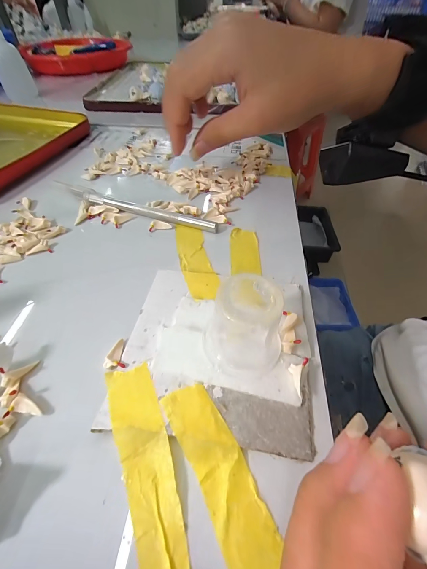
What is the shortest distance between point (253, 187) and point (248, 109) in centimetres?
7.3

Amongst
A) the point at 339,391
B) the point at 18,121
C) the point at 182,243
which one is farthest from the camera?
the point at 18,121

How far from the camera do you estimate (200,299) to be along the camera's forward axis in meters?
0.15

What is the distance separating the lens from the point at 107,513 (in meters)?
0.10

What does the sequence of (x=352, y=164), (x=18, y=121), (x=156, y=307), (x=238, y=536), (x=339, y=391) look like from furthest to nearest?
(x=18, y=121), (x=339, y=391), (x=352, y=164), (x=156, y=307), (x=238, y=536)

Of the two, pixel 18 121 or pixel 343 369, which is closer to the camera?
pixel 343 369

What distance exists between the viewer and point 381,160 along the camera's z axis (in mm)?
224

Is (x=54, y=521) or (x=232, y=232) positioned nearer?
(x=54, y=521)

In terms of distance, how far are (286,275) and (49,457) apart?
0.493 feet

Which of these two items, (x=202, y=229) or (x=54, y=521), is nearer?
(x=54, y=521)

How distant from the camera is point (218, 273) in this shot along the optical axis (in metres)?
0.17

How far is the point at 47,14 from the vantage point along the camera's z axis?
3.044 ft

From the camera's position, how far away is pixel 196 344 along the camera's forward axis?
13.3 cm

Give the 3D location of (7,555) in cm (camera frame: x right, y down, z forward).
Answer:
(-6.9, 9.0, 8.8)

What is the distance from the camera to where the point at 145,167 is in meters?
0.26

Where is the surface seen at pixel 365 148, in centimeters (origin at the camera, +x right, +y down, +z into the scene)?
(12.0, -10.7, 21.5)

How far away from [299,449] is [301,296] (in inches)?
3.16

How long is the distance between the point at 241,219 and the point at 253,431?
0.15 meters

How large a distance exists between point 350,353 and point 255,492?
0.836 ft

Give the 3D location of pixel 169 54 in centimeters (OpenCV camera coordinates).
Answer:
(-14.9, -77.2, 90.6)

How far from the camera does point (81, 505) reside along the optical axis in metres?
0.10

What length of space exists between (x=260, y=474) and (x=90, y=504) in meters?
0.06

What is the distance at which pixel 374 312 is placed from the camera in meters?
1.51
